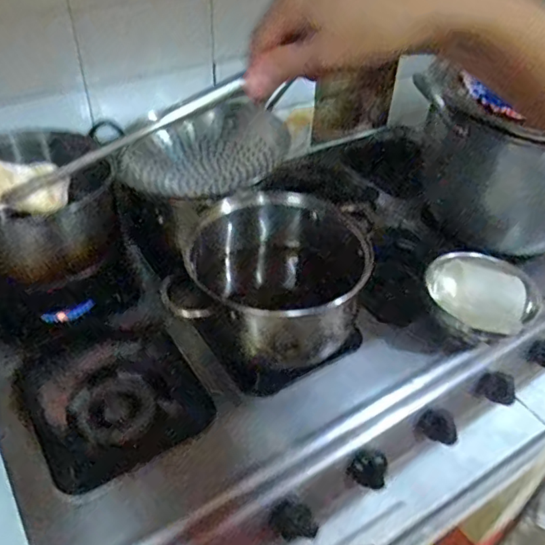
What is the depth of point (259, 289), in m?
0.565
